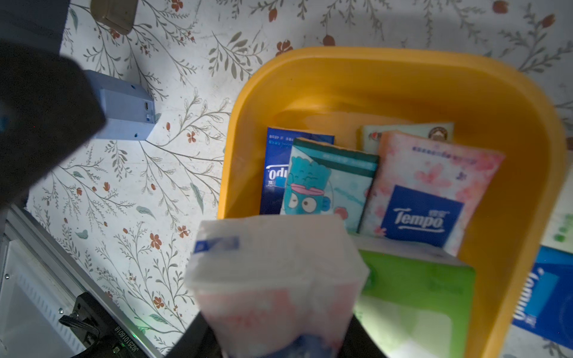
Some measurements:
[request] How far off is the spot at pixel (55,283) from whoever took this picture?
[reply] around 32.2 centimetres
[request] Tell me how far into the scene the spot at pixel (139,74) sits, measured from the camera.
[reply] around 22.4 centimetres
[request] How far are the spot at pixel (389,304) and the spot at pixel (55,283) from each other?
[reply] around 48.0 centimetres
